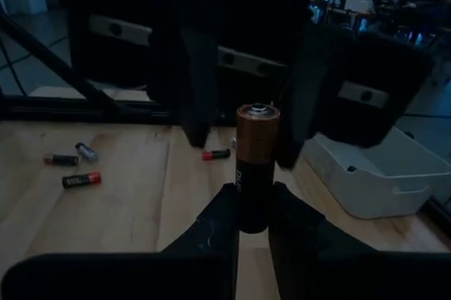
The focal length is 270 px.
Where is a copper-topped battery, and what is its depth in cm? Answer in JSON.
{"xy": [258, 115], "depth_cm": 9.1}
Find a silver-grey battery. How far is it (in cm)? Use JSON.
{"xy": [85, 151], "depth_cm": 44.1}
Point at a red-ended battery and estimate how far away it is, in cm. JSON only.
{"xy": [89, 179], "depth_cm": 38.6}
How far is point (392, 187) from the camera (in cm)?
34.7
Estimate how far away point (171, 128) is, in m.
0.56
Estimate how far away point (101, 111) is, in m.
0.55
